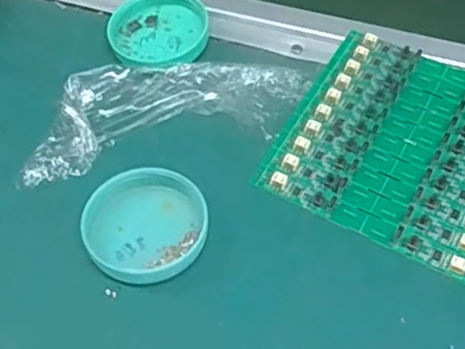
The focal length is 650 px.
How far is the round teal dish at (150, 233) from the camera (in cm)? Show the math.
Edges: (79, 226), (208, 226)
Real size ≈ 6.8 cm
Apparent size = 208 - 79 = 129 px
Depth = focal length * real size / apparent size = 650 * 6.8 / 129 = 34.3 cm
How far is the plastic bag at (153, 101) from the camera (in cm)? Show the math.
Edges: (45, 137), (312, 82)
Real size ≈ 16.5 cm
Apparent size = sqrt((312 - 45)^2 + (137 - 82)^2) = 273 px
Depth = focal length * real size / apparent size = 650 * 16.5 / 273 = 39.3 cm
